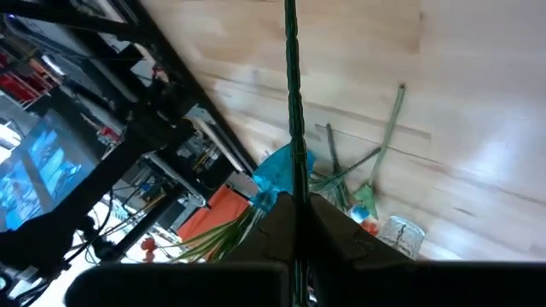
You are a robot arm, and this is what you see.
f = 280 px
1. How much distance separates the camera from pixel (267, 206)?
roughly 0.456 m
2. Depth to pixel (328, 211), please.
roughly 0.087 m
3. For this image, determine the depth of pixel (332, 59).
roughly 0.271 m
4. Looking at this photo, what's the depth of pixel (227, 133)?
roughly 0.653 m
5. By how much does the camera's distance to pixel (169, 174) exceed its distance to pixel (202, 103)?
roughly 0.442 m
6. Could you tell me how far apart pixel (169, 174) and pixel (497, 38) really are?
roughly 1.012 m
